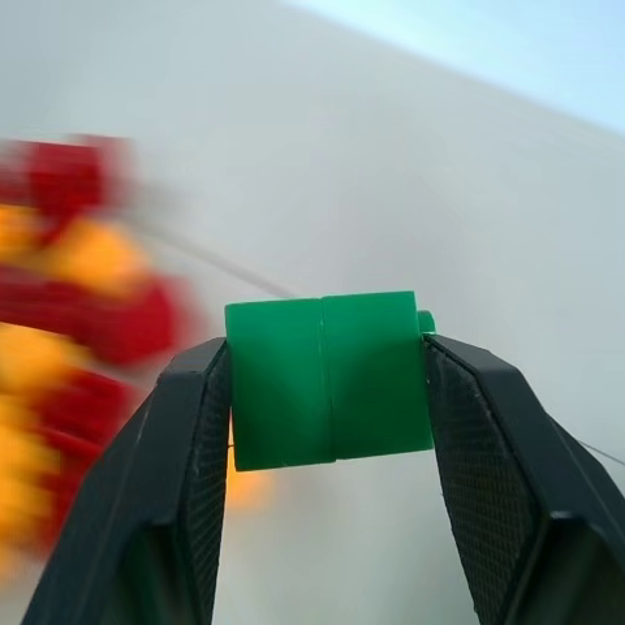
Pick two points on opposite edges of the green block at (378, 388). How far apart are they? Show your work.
Actual span ≈ 3.0 cm
Endpoints: (371, 294), (383, 453)
Apparent span = √((383 − 371)² + (453 − 294)²) = 159 px
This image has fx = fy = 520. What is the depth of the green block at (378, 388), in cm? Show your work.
Distance from the camera = focal length × actual span / apparent span = 520 × 3.0 / 159 = 9.8 cm
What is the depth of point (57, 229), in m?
0.25
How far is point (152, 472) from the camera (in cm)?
6.1
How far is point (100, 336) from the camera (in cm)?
22.3
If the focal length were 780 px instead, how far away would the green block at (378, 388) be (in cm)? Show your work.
Distance from the camera = focal length × actual span / apparent span = 780 × 3.0 / 159 = 14.7 cm
